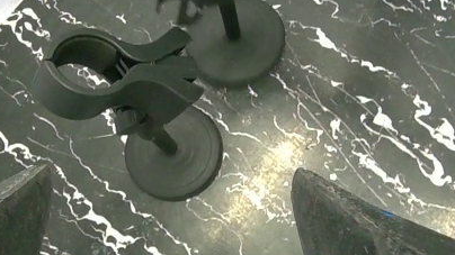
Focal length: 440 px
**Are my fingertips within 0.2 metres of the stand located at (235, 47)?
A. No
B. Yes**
A

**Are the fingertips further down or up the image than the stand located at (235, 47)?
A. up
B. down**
B

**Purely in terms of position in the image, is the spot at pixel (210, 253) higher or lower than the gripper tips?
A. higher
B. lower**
B

